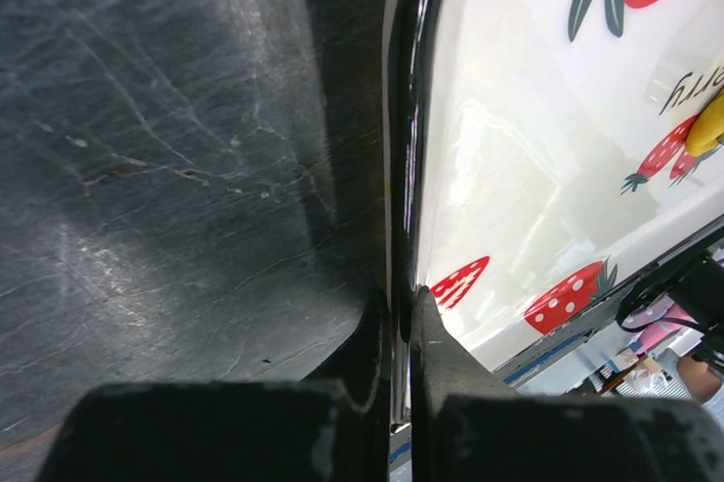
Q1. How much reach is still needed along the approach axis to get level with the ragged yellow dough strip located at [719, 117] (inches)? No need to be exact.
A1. 3 inches.

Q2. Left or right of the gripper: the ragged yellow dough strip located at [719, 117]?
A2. Right.

